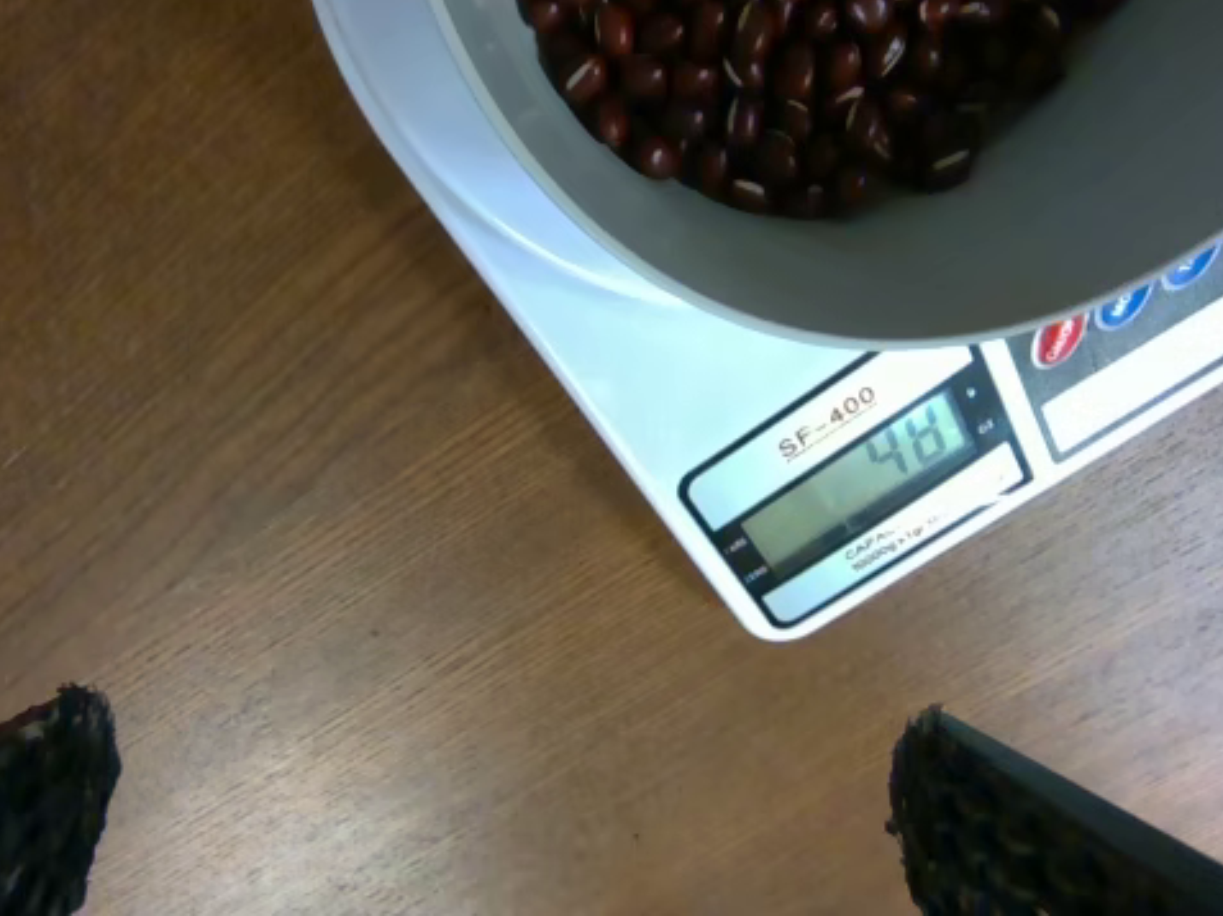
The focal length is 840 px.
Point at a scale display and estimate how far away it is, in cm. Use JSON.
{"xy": [919, 440], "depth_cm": 18.1}
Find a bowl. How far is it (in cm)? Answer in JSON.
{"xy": [1188, 119], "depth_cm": 10.6}
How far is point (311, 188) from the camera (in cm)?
17.0
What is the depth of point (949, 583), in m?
0.220
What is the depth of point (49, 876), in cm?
8.3
